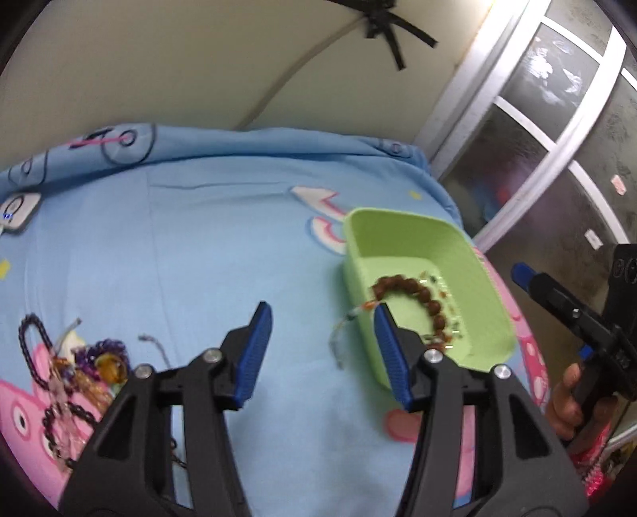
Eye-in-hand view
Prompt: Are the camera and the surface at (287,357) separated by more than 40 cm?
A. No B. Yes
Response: A

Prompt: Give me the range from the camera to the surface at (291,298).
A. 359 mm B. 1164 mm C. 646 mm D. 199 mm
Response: D

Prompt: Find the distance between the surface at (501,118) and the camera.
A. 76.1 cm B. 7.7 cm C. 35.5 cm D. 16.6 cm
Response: C

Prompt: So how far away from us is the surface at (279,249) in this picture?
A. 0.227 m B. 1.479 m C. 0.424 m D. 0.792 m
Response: A

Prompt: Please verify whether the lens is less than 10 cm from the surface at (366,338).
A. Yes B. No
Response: B

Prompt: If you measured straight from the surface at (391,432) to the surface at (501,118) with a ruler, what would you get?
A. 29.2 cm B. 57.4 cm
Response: B

